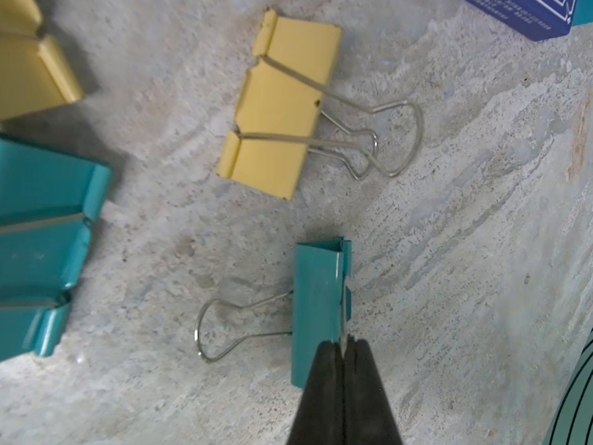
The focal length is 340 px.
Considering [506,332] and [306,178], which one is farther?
[506,332]

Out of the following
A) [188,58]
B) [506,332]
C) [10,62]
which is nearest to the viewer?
[10,62]

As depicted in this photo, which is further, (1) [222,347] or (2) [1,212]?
(1) [222,347]

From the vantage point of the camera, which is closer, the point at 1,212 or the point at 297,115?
the point at 1,212

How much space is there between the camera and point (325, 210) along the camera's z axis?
0.460ft

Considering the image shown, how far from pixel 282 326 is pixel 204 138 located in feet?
0.245

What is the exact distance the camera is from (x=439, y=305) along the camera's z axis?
183 millimetres

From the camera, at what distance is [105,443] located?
4.73 inches

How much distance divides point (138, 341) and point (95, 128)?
6.3cm

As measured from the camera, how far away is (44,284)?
98 millimetres

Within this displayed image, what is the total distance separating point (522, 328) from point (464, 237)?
10.6cm

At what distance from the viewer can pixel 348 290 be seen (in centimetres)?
13.9

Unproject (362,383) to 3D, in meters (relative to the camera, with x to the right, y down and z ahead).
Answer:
(0.014, 0.032, 0.071)

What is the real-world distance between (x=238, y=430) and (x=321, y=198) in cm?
9.3

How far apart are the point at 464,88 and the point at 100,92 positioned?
0.517 ft

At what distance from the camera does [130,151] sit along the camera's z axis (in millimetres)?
108

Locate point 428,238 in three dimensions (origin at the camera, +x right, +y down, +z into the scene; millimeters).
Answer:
(70, 8, 170)

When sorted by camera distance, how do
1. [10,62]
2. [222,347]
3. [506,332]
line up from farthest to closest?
[506,332], [222,347], [10,62]

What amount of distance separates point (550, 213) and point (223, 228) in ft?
0.751

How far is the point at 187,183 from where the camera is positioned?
0.116 metres

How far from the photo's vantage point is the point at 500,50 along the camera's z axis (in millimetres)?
171

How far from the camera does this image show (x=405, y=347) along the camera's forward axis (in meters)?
0.176

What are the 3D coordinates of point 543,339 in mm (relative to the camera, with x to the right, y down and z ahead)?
(198, 87, 248)
